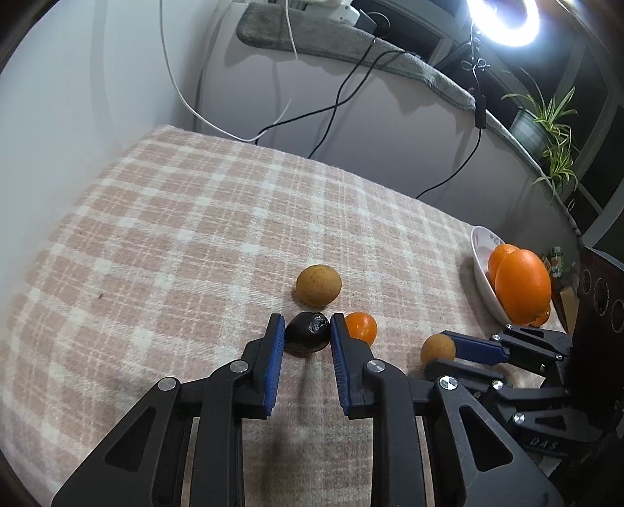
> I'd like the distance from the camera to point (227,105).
343 mm, roughly.
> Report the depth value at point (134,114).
It's 176 mm away.
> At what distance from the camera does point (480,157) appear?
It's roughly 386 mm from the lens.
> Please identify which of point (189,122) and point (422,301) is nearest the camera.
Point (422,301) is the nearer one.
